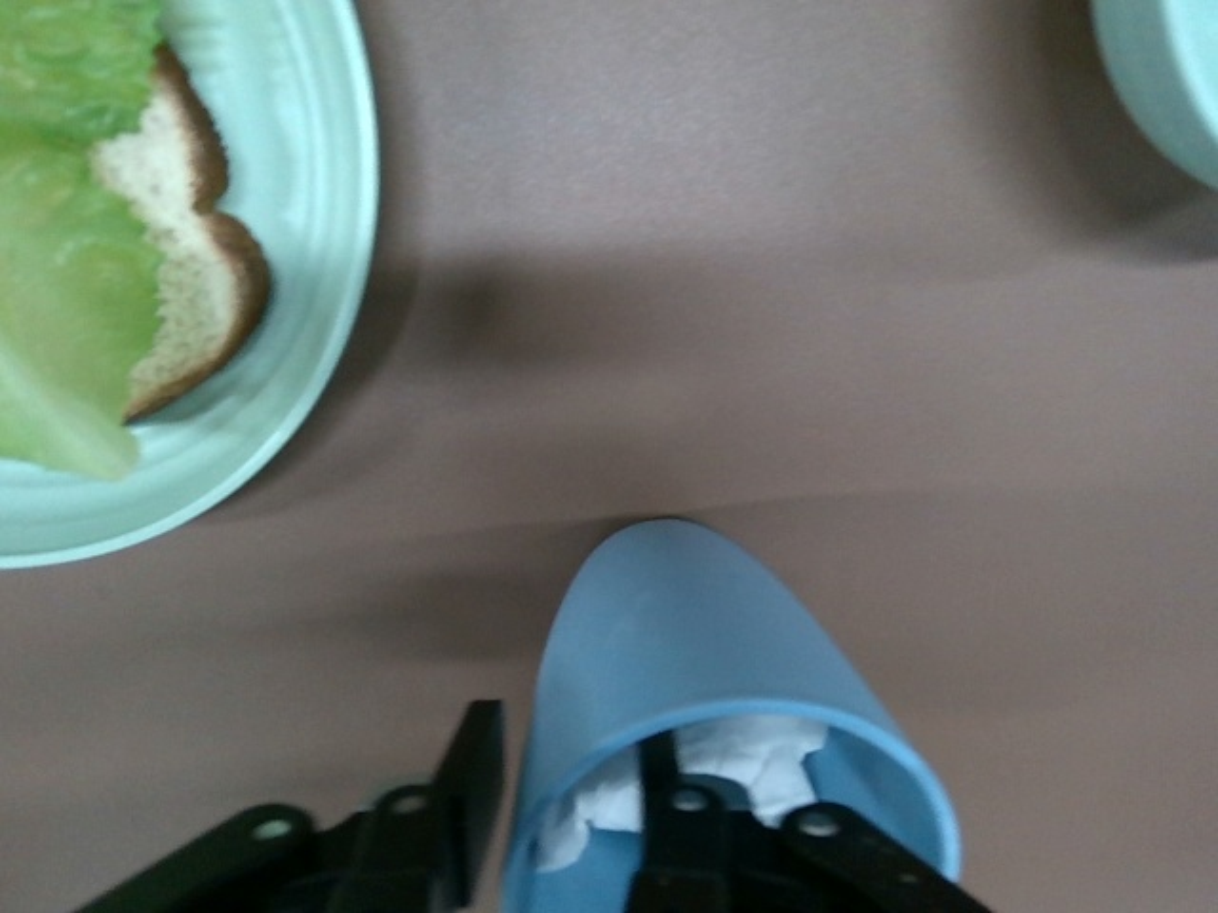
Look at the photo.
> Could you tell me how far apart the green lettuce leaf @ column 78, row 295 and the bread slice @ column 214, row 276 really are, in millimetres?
Best guess: 28 mm.
